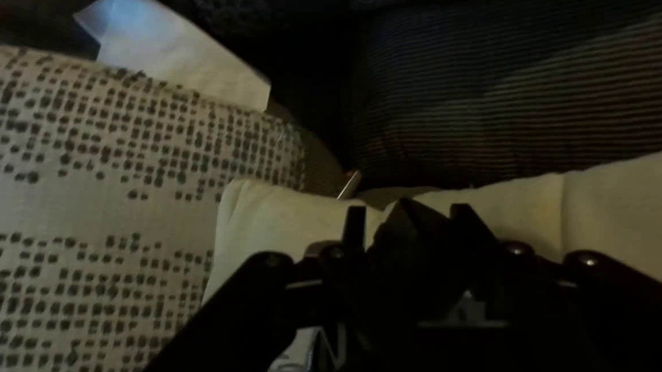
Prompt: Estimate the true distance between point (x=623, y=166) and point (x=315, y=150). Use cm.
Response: 31.8 cm

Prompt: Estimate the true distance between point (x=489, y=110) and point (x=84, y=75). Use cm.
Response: 32.5 cm

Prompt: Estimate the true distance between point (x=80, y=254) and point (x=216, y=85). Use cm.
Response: 25.1 cm

